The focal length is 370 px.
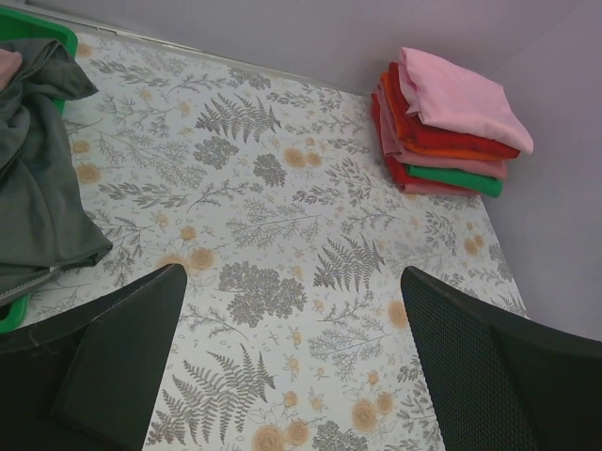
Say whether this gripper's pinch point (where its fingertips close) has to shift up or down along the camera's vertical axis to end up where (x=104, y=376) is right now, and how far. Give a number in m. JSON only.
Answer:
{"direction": "down", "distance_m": 0.018}

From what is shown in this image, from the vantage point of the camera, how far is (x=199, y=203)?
51.3 centimetres

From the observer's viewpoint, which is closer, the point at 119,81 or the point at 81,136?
the point at 81,136

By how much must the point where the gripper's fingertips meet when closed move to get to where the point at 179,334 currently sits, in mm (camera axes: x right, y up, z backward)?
(-133, -106, -284)

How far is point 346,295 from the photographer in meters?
0.57

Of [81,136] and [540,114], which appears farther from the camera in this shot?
[540,114]

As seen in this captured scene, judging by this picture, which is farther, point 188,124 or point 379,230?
point 379,230

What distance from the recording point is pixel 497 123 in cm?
65.2

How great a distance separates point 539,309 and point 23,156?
3.097 feet

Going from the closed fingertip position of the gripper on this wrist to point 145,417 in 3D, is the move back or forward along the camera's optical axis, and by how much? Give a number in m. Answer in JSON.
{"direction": "back", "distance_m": 0.036}

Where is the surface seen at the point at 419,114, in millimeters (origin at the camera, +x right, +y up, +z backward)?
(218, 198, -635)

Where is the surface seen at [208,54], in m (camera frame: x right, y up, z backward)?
(-0.147, 0.301, -0.633)

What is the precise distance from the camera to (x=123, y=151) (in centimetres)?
49.0

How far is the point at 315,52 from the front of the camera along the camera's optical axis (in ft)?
2.29

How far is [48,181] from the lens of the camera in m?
0.36

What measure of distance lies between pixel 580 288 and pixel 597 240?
0.10 metres

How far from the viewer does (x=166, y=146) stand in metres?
0.52

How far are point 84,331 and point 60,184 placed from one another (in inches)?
13.69

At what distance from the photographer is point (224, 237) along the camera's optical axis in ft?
1.68

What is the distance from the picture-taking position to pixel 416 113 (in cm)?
65.1

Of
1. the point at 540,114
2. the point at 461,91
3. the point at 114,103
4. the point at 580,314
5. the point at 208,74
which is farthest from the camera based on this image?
the point at 540,114

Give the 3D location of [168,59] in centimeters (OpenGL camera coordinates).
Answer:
(-20.0, 27.2, -58.8)

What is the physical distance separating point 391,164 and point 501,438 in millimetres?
671

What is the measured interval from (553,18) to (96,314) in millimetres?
986

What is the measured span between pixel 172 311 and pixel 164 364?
0.02m

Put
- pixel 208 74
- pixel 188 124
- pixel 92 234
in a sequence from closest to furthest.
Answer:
1. pixel 92 234
2. pixel 188 124
3. pixel 208 74

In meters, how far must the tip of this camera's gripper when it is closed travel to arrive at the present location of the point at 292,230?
0.42
